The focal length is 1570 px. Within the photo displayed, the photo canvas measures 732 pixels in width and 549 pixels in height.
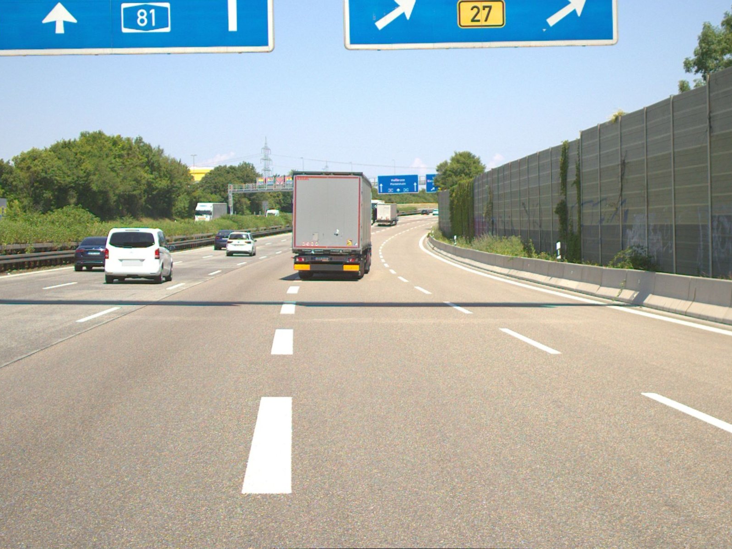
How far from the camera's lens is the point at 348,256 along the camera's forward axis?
2224 inches

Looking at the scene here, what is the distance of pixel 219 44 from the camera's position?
34108mm

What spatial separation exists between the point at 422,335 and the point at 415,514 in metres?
16.6

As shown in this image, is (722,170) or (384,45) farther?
(722,170)

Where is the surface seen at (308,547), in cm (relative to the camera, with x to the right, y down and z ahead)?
(-29, 138, 800)

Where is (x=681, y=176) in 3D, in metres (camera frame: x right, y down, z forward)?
(9.01, -2.77, 44.57)

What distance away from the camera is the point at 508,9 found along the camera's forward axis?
34.2 meters

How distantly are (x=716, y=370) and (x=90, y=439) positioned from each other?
31.3 ft

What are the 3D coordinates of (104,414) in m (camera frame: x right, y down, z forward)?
(-2.29, 1.22, 13.75)

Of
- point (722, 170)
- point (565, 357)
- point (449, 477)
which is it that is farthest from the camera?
point (722, 170)

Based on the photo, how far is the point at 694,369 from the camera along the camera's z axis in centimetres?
1902

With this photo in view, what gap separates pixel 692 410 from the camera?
1454cm

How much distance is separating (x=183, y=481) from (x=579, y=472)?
2.67 meters

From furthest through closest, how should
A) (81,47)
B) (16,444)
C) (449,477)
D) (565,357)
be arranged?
1. (81,47)
2. (565,357)
3. (16,444)
4. (449,477)

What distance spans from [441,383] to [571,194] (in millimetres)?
49621

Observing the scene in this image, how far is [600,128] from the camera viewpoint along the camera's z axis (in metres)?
58.6

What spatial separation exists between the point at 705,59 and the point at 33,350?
54.9 m

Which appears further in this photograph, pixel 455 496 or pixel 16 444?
pixel 16 444

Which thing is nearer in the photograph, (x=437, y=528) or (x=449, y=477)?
(x=437, y=528)

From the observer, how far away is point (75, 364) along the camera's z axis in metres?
18.7

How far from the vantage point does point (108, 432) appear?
40.9ft

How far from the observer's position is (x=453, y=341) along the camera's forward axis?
24.2m

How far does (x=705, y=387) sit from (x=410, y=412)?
428 centimetres
